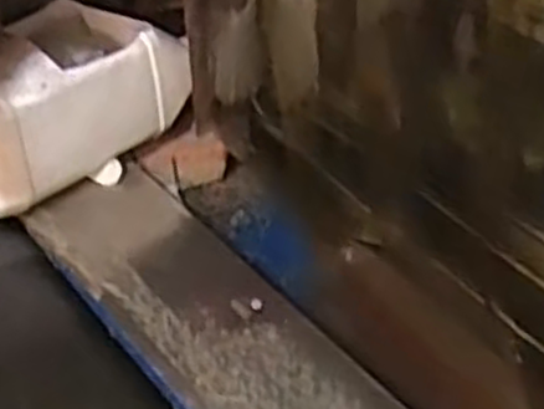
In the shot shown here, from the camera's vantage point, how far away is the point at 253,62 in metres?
0.935

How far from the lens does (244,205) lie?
102.6 cm

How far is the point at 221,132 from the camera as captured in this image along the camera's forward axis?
40.72 inches

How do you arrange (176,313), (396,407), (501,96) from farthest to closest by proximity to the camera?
(501,96) > (176,313) > (396,407)

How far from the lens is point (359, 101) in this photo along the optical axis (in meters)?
0.849

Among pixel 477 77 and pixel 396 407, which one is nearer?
pixel 396 407

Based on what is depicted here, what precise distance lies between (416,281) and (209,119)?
278 mm

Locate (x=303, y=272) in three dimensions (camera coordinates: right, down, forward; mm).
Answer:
(30, 66, 940)

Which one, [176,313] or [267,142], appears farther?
[267,142]

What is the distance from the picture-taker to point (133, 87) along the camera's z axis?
96.6 cm

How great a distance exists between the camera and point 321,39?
2.727ft

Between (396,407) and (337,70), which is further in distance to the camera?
(337,70)

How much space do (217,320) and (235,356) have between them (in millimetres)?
44

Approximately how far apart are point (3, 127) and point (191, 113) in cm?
22.6

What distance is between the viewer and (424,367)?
0.847 metres

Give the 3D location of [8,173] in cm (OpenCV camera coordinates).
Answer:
(-24.4, -2.9, 88.9)

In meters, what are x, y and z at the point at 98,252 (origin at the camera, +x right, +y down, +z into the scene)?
(-0.161, 0.045, 0.902)

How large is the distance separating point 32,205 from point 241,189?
0.230 meters

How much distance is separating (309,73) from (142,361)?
0.967 ft

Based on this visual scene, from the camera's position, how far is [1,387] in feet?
2.554

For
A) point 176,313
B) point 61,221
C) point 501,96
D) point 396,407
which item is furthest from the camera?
point 501,96

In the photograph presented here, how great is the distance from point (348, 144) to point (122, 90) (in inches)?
9.33

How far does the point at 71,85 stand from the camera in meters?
0.910
